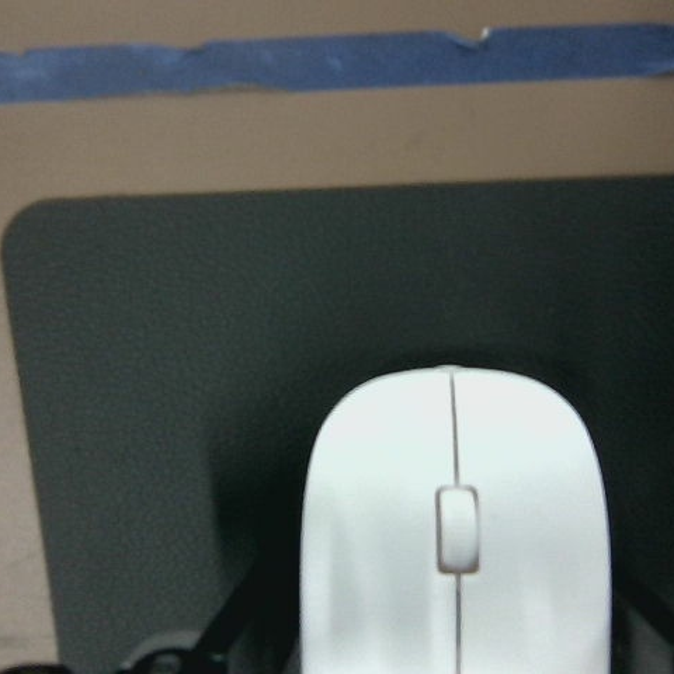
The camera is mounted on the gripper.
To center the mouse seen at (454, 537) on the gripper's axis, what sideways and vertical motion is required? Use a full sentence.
Depth aside, aligning with the mouse seen at (454, 537) needs a move of 0.2cm to the right and 2.5cm up.
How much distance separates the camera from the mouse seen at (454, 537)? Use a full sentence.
The mouse seen at (454, 537) appears at a camera distance of 11.9cm.
